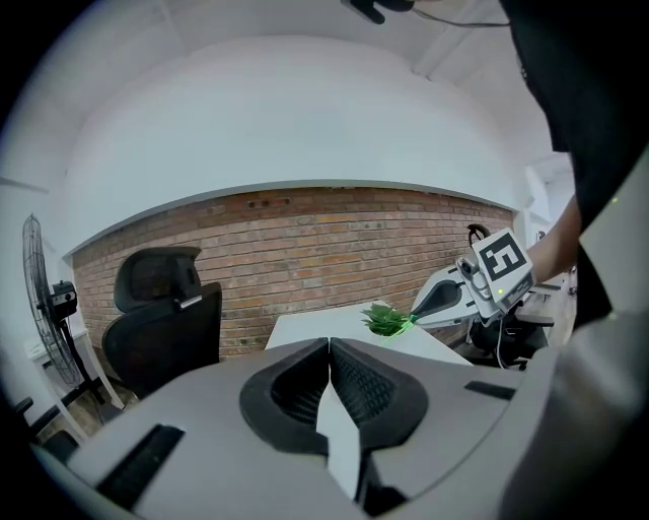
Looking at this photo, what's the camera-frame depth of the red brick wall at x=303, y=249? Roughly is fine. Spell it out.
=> Thirty-three inches.
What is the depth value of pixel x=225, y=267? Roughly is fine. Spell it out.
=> Thirty inches.
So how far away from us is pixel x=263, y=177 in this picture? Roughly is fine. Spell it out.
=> Twenty-six inches.
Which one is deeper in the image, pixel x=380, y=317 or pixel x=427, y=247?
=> Pixel x=427, y=247.
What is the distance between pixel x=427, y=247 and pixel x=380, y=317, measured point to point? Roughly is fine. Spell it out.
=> Thirty-four inches.
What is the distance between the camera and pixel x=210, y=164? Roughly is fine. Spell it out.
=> Twenty-four inches.
